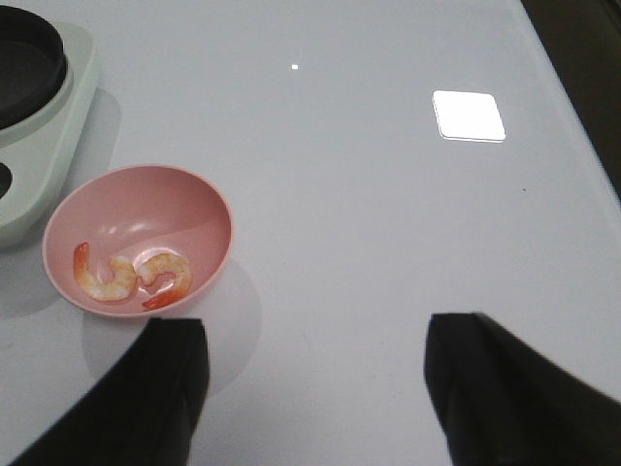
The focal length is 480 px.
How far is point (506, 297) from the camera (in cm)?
42.0
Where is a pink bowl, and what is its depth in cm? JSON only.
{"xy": [139, 213], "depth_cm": 40.1}
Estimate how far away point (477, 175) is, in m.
0.50
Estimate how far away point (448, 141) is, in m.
0.52
